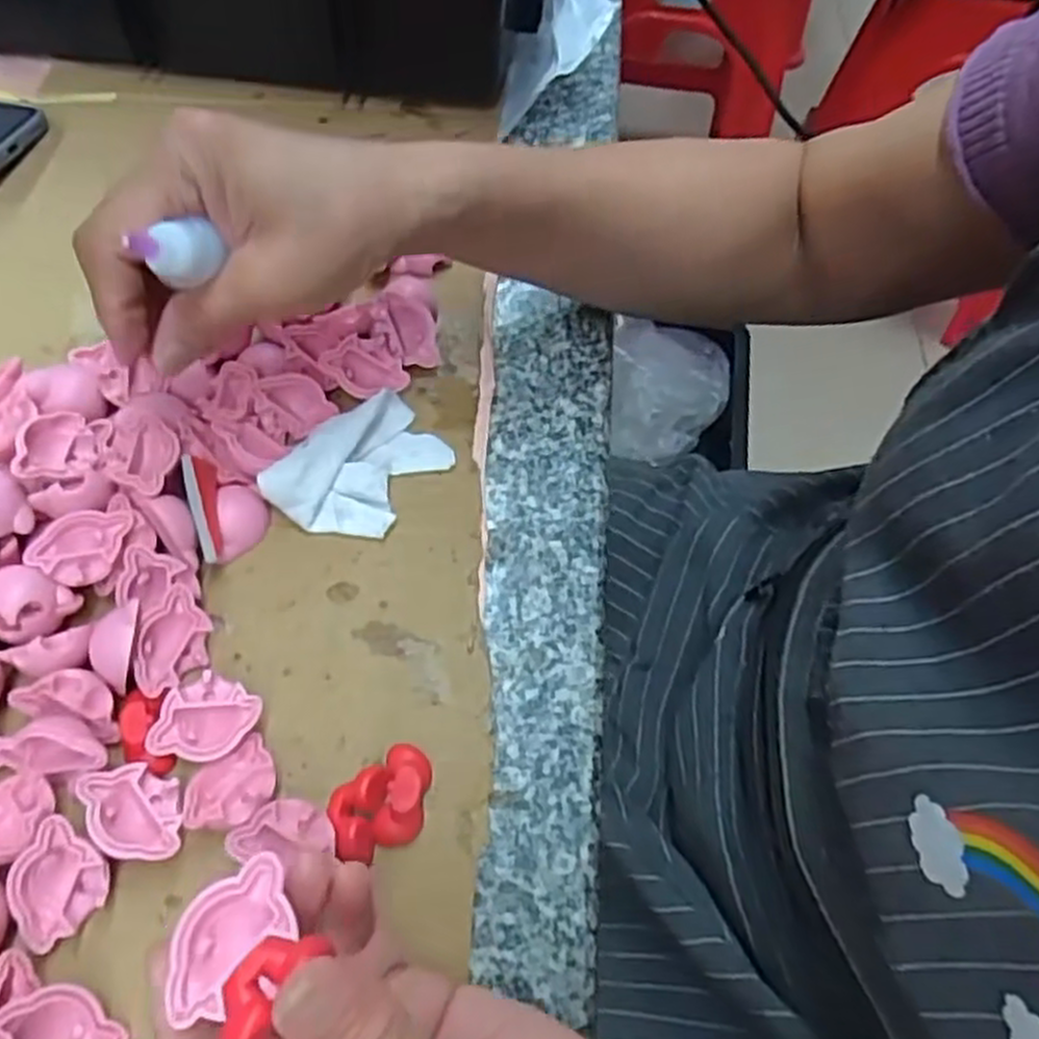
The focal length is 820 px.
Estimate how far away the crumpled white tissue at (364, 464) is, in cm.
33.4
